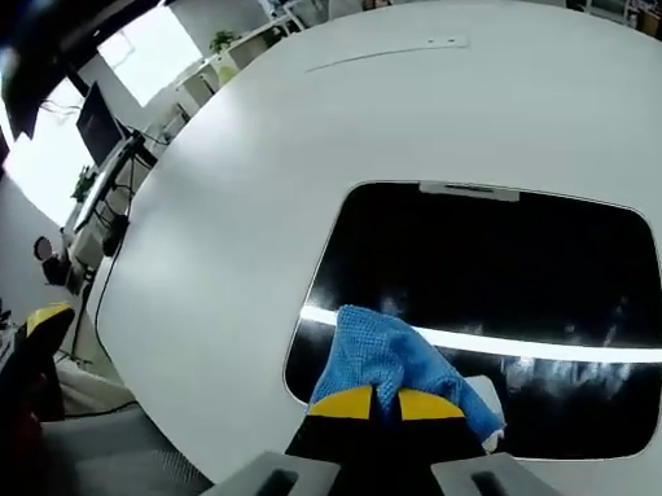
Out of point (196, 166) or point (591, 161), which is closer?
point (591, 161)

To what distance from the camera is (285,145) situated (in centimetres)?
29.8

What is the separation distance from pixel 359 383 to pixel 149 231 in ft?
1.430

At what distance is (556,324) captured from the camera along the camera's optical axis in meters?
0.100

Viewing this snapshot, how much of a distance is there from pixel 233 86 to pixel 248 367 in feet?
2.618

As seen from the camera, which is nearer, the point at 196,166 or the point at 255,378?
the point at 255,378

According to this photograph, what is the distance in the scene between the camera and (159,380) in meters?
0.208

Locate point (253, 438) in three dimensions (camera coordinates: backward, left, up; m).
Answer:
(-0.144, 0.057, -0.124)

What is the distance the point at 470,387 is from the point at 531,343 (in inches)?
1.64

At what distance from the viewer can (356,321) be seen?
11.9cm

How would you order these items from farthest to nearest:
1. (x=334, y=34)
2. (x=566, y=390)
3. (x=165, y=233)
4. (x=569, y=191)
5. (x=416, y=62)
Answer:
(x=334, y=34)
(x=165, y=233)
(x=416, y=62)
(x=569, y=191)
(x=566, y=390)

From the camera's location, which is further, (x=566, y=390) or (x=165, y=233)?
(x=165, y=233)

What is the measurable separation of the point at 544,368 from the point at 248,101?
597 millimetres

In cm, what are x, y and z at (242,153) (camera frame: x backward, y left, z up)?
(-34.0, 12.1, 12.8)

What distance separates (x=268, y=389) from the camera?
0.519 feet

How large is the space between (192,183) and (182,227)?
3.84 inches

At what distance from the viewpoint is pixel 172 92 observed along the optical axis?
142.89 inches

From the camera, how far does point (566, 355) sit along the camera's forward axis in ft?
0.293

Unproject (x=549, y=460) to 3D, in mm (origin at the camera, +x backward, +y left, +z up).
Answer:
(-67, -102, -102)

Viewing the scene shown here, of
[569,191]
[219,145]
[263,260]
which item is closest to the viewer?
[569,191]

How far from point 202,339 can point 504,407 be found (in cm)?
22.3

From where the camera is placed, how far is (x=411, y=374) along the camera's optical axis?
101 millimetres

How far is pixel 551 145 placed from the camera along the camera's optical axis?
15.6cm
